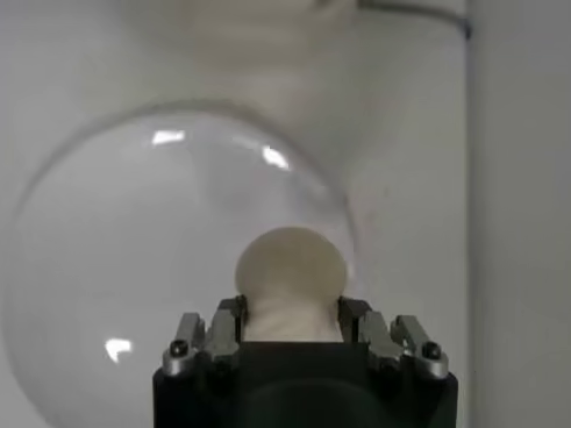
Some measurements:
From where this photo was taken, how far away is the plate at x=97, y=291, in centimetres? The depth is 31.3 centimetres.
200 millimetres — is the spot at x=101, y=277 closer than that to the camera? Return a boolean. false
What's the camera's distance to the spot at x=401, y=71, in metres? About 0.395 metres.
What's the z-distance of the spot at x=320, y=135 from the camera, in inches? The depth is 14.6 inches.
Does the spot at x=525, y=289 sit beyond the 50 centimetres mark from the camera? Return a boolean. false
